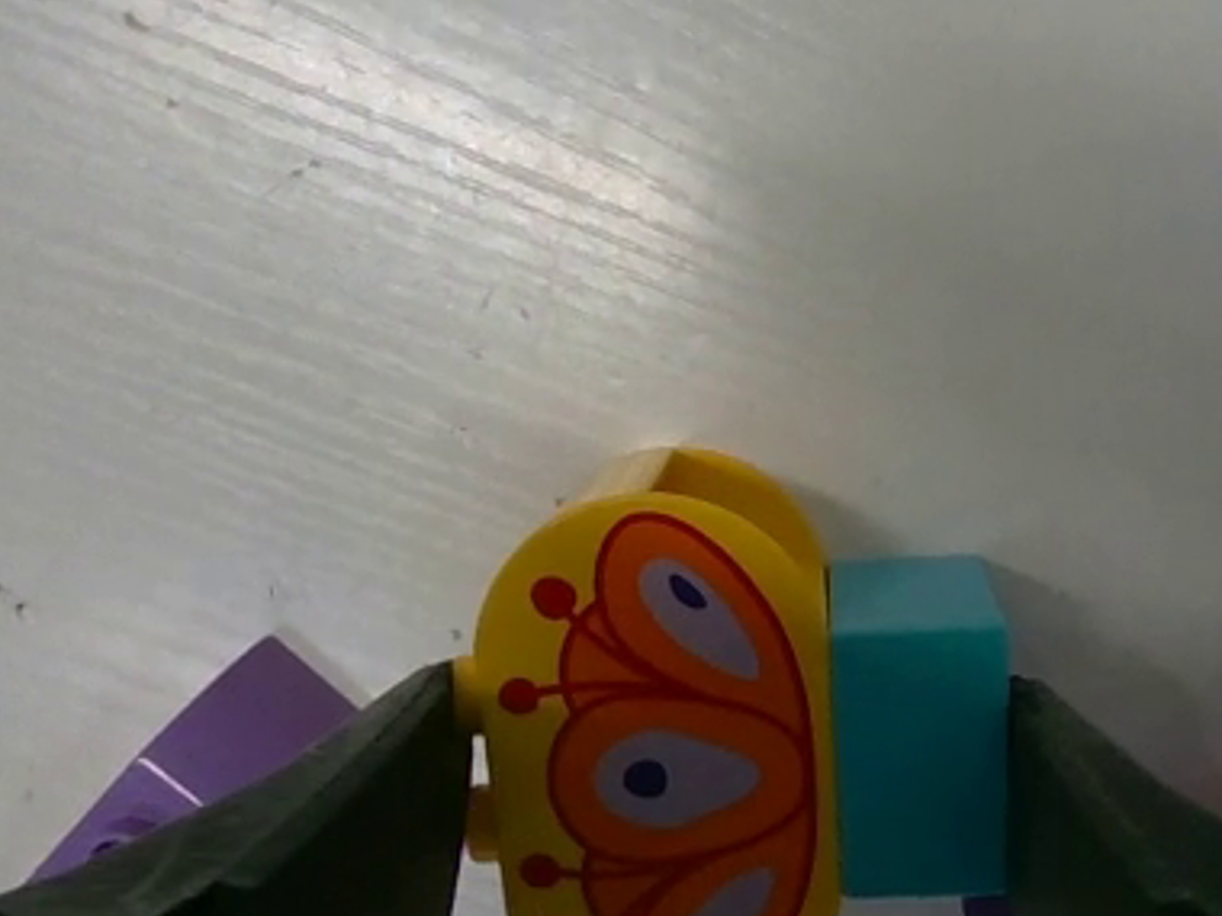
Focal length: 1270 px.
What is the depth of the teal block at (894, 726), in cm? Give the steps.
Actual size ≈ 1.8 cm
Opposite edges: (834, 729), (1004, 723)
Size in pixels = √((1004 − 834)² + (729 − 723)²) = 170 px
Distance from the camera = focal length × actual size ÷ size in pixels = 1270 × 1.8 ÷ 170 = 13.4 cm
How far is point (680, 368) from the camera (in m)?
0.157
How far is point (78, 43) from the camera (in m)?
0.149
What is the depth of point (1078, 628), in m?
0.164
